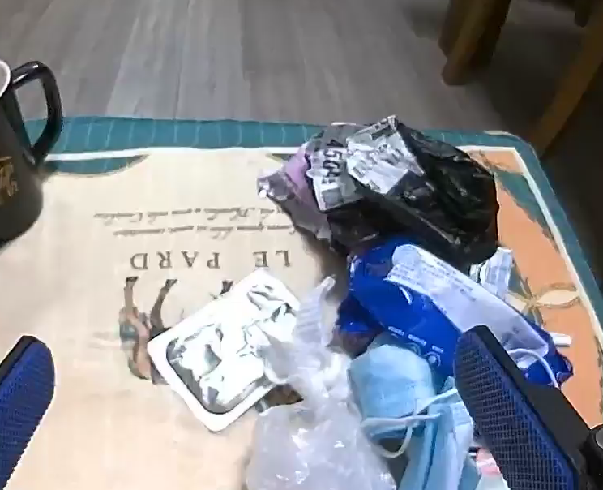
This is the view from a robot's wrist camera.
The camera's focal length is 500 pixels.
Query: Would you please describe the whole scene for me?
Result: A pile of discarded items, including a black plastic bag, a blue packet, a light blue face mask and a crumpled clear bag, lies on a printed surface with a green border. A white tray with silver foil sits beside the pile, and a dark mug stands at the left edge. Wood-look flooring is visible in the background.
Query: Which is nearer to us in this shot, the point seen at (221, 353) or the light blue face mask seen at (410, 433)? Answer in JSON.
Result: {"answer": "light blue face mask"}
Query: How far apart are the point seen at (221, 353) and the crumpled black bag seen at (416, 190) in real space, point to point (millimeters)? Answer in JSON.
Result: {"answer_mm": 157}
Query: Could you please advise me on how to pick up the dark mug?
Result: Grip it gently by its handle and keep it upright in case there is liquid inside.
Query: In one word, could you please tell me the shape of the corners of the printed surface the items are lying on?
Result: Rounded
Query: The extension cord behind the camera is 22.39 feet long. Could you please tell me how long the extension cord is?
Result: The extension cord is 22.39 feet long.
Query: i need the depth for the point seen at (93, 474)
Give it in millimeters. Answer in JSON.
Result: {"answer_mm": 240}
